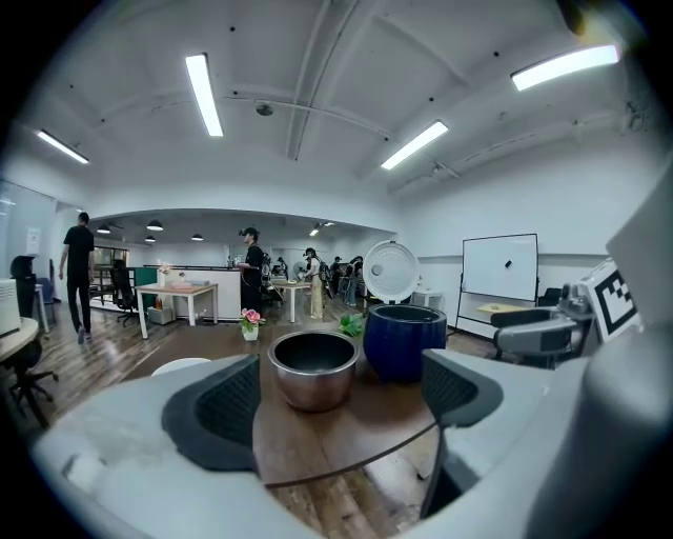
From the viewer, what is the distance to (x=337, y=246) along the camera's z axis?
18.169ft

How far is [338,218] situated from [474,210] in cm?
260.3

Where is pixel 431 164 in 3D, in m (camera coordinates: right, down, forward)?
(1.699, -2.134, 2.439)

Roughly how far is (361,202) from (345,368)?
3.641m

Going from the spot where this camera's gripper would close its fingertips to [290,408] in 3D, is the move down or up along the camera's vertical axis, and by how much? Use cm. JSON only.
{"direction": "down", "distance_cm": 27.6}

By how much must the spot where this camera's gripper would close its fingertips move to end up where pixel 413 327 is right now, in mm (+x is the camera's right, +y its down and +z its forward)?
(184, 88, 288)

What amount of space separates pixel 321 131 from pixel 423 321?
10.370 feet

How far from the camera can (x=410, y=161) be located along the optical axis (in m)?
2.521

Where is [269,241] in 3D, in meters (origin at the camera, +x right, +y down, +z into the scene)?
(-2.348, -1.102, 4.761)

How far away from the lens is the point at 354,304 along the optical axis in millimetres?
4689

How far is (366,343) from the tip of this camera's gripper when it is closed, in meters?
0.431

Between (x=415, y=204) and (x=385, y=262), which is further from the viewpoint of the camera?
(x=415, y=204)

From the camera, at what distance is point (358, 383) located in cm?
42.7

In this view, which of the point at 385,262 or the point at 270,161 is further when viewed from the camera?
the point at 270,161

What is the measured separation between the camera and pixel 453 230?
256.7cm

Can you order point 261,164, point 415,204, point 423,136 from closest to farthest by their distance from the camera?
point 423,136 → point 261,164 → point 415,204

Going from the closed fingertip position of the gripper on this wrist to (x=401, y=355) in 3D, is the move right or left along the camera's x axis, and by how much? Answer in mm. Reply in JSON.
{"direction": "right", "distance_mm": 156}

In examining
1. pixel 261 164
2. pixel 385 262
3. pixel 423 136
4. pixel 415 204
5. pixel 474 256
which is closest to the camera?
pixel 385 262

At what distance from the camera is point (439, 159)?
214.9 cm

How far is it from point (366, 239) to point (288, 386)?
5.159m

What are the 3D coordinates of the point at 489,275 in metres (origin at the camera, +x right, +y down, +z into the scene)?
(2.247, -0.011, 1.922)

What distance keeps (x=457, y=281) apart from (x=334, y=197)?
3.004 meters

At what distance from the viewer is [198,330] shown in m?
0.643

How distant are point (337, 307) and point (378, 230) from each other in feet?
7.524

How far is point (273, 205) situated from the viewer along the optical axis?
9.020 feet

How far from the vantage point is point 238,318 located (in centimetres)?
261.0

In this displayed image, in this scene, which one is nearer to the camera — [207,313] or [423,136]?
[423,136]
